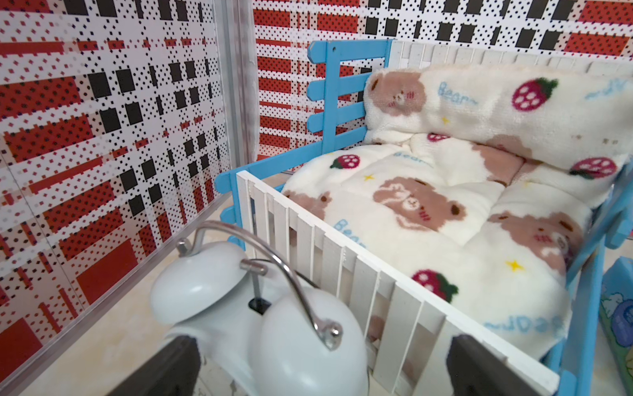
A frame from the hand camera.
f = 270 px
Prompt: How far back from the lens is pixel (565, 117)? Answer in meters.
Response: I'd estimate 0.24 m.

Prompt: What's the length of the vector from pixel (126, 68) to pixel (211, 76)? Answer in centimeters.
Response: Roughly 15 cm in a straight line.

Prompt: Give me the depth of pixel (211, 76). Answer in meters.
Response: Around 0.43 m.

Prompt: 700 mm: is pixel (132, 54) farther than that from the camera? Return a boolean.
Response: false

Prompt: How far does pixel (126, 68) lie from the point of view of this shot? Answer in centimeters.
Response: About 30 cm from the camera.

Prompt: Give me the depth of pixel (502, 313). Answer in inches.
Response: About 7 in.

